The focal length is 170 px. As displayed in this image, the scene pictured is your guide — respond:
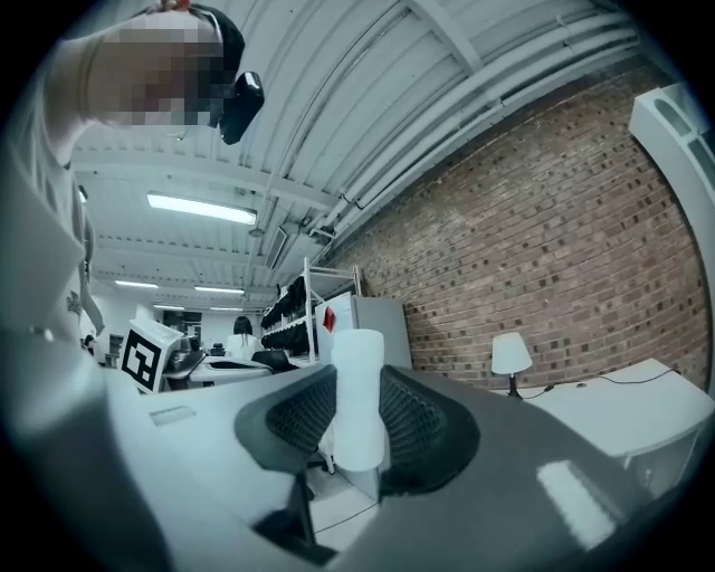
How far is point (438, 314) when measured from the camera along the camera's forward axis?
1.161 metres

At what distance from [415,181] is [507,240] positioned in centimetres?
95.1

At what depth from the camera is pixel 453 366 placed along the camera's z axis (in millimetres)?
1030

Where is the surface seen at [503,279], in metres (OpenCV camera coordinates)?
(0.842, -0.033, 0.823)

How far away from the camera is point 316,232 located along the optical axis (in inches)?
83.69

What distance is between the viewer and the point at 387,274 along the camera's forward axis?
1600 mm

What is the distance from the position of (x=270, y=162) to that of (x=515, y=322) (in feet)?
7.751

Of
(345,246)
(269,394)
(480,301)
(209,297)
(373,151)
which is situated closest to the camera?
(269,394)

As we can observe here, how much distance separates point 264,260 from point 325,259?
139.9cm

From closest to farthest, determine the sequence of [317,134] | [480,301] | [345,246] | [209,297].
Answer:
[480,301]
[317,134]
[345,246]
[209,297]

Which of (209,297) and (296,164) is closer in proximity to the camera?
(296,164)

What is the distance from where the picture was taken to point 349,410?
94 millimetres

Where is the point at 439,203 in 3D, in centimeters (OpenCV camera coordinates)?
(61.5, -63.4, 116.9)

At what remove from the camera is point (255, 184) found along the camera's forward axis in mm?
1359

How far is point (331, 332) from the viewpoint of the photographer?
114.6 cm

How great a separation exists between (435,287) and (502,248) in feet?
1.729

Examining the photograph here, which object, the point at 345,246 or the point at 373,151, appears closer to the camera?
the point at 373,151

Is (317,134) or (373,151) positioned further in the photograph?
(373,151)

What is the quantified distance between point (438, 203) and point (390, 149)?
1.806 ft

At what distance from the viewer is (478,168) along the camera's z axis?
0.899m

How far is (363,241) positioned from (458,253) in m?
1.111

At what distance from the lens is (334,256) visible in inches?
97.30

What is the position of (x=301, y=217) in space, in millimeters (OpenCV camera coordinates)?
(-829, -958, 2210)
